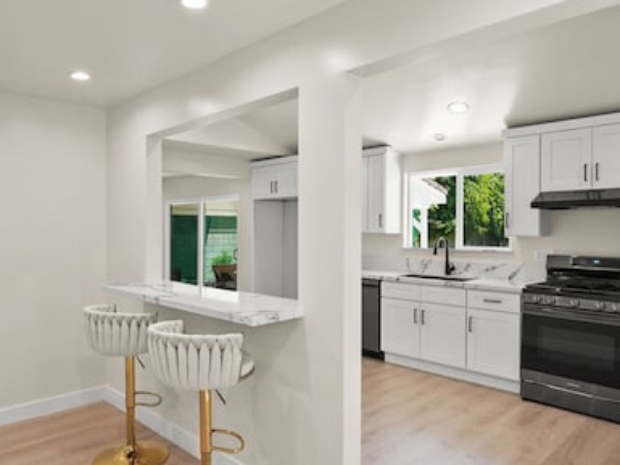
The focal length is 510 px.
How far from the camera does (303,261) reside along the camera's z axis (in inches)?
95.6

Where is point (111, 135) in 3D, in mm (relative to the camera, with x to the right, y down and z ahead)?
(-1600, -779, 3984)

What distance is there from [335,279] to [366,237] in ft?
12.4

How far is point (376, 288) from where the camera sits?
5.25 m

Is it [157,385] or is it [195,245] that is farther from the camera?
[195,245]

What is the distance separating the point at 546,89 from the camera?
379 centimetres

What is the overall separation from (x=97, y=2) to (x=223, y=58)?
840 millimetres

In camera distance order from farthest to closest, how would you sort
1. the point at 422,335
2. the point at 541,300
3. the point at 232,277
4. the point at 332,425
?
1. the point at 232,277
2. the point at 422,335
3. the point at 541,300
4. the point at 332,425

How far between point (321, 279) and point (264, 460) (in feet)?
3.48

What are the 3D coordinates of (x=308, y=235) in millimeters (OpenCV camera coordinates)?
(-13, 15, 2414)

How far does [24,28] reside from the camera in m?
2.46

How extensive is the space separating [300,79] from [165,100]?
1338 mm

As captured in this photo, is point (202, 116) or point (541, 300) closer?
point (202, 116)

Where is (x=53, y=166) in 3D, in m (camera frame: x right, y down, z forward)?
(-1.97, -0.51, 3.77)

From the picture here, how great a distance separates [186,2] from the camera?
225 cm

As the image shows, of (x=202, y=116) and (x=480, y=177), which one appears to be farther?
(x=480, y=177)

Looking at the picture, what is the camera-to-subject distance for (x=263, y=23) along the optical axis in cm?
249

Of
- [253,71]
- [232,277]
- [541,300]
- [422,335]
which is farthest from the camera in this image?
[232,277]

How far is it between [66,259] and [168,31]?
2.13 meters

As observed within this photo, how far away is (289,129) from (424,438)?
3.09 m

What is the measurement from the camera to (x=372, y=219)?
5.55m

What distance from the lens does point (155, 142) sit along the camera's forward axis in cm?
364

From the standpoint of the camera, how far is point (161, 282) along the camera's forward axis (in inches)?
142
